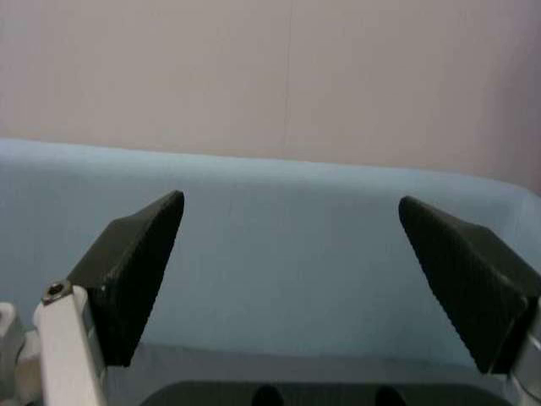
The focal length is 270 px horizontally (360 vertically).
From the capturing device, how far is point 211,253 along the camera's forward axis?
35.2 cm

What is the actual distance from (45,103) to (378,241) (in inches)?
20.45

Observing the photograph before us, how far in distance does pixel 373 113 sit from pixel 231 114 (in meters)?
0.22

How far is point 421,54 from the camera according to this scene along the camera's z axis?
0.41 meters

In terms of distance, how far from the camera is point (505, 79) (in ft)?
1.39

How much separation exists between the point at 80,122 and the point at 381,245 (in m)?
0.47

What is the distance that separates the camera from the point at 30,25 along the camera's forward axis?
406mm

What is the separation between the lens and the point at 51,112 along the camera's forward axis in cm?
42.9

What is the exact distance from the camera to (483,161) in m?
0.44

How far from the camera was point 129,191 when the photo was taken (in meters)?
0.35

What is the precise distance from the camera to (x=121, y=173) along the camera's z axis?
34.9 cm

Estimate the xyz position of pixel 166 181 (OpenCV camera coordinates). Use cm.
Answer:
(-13.0, -2.2, 35.0)

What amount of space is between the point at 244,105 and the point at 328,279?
231 mm

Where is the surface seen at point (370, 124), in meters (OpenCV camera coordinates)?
(0.162, -0.095, 0.431)

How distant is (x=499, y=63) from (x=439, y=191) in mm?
210

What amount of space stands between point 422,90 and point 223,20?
1.029 ft

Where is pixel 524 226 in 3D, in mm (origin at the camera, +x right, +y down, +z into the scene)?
(331, 21, 351)

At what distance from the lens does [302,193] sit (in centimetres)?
34.6
